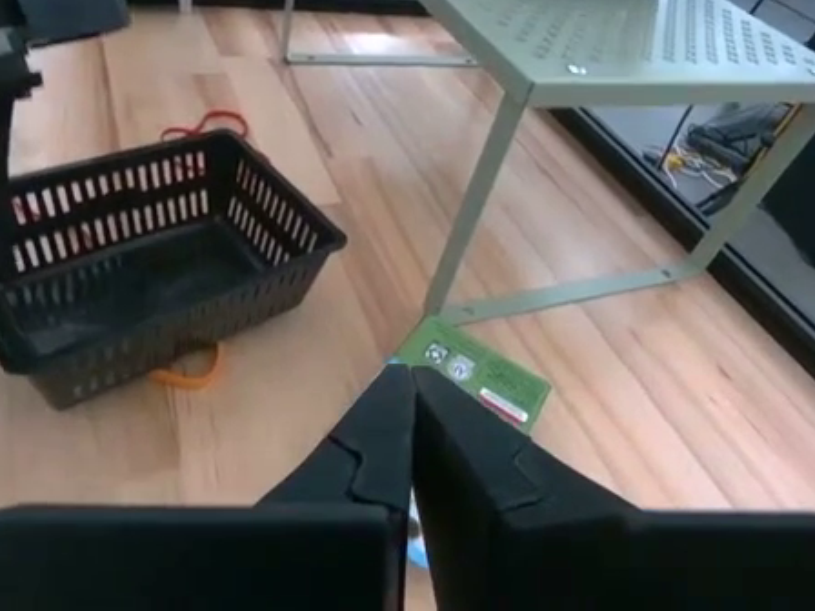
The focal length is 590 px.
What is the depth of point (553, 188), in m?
0.473
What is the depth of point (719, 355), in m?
0.375
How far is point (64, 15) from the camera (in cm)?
19.1
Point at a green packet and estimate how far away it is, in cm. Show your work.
Location: (490, 377)
Edge pixels: (408, 337), (542, 407)
Size in pixels = sqrt((542 - 408)**2 + (407 - 337)**2) = 151 px
Actual size ~ 7.2 cm
Distance from the camera = focal length * actual size / size in pixels = 590 * 7.2 / 151 = 28.1 cm
